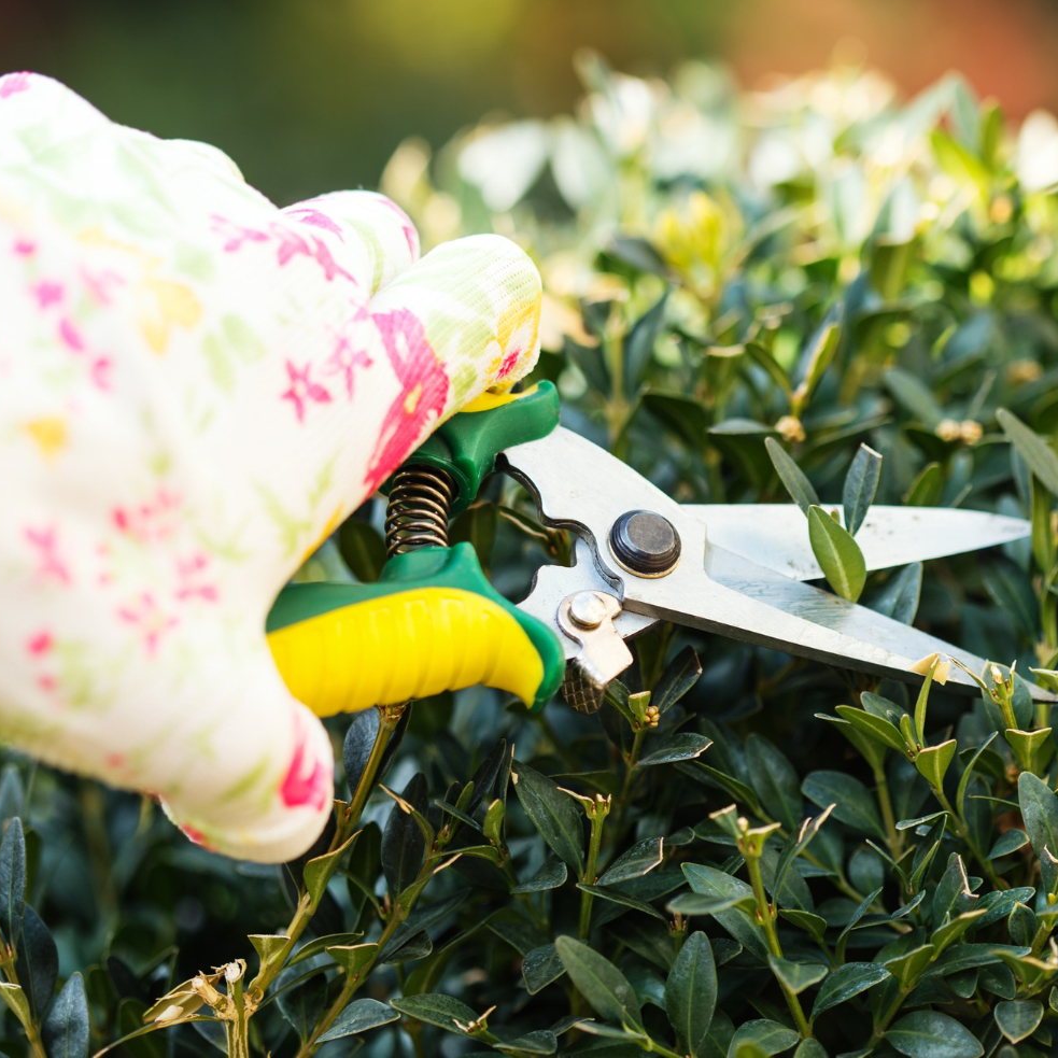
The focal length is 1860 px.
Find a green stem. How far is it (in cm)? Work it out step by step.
Position in the image: (333, 854)
Endpoints: (252, 1012), (400, 708)
Span in pixels = sqrt((400 - 252)**2 + (1012 - 708)**2) = 338 px
Physical span ~ 5.7 cm
Depth = focal length * physical span / span in pixels = 1860 * 5.7 / 338 = 31.4 cm
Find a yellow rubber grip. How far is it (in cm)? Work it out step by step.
Position in the image: (406, 651)
Endpoints: (273, 658), (529, 642)
Span in pixels = sqrt((529 - 273)**2 + (658 - 642)**2) = 256 px
Physical span ~ 3.9 cm
Depth = focal length * physical span / span in pixels = 1860 * 3.9 / 256 = 28.3 cm
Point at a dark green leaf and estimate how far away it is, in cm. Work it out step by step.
Position in the image: (10, 877)
Endpoints: (10, 939), (13, 816)
Span in pixels = sqrt((13 - 10)**2 + (939 - 816)**2) = 123 px
Physical span ~ 2.1 cm
Depth = focal length * physical span / span in pixels = 1860 * 2.1 / 123 = 31.8 cm
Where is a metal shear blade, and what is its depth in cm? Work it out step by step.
Position in the image: (694, 577)
Endpoints: (501, 462), (971, 689)
Span in pixels = sqrt((971 - 501)**2 + (689 - 462)**2) = 522 px
Physical span ~ 8.9 cm
Depth = focal length * physical span / span in pixels = 1860 * 8.9 / 522 = 31.7 cm
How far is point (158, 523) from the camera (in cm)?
26.1
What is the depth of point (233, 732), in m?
0.261
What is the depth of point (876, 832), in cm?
32.7
